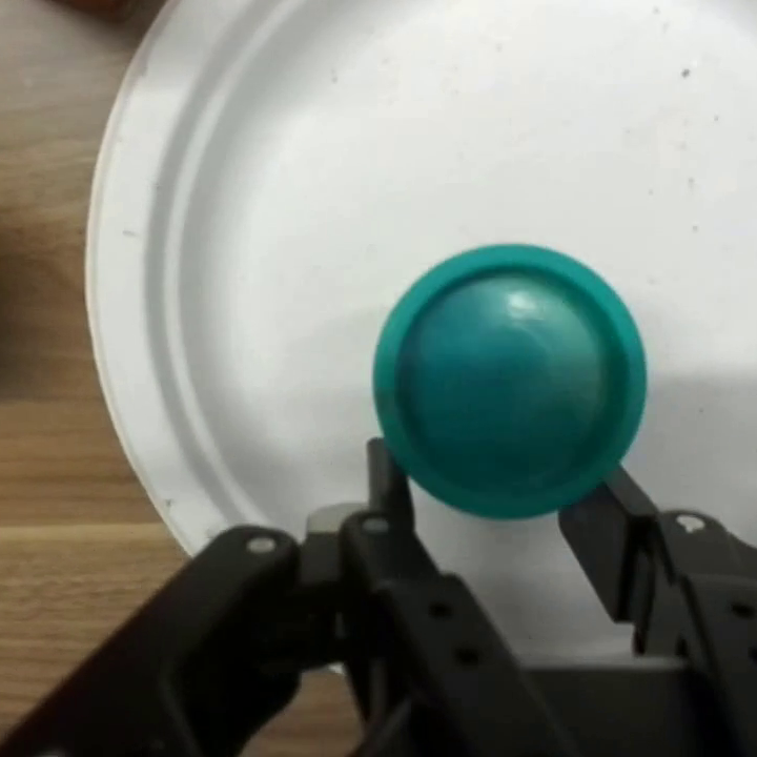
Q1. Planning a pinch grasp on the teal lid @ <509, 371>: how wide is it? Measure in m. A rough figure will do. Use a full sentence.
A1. The teal lid @ <509, 371> measures 0.05 metres across.

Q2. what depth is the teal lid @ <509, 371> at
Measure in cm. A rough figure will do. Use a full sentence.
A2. Along the camera's viewing axis, the teal lid @ <509, 371> is 14 centimetres out.

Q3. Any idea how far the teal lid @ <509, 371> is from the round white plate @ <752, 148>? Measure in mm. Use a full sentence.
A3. As the crow flies, the teal lid @ <509, 371> to the round white plate @ <752, 148> is 90 millimetres.

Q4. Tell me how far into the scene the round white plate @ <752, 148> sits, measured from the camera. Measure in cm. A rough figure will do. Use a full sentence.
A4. The round white plate @ <752, 148> sits 18 centimetres from the camera.

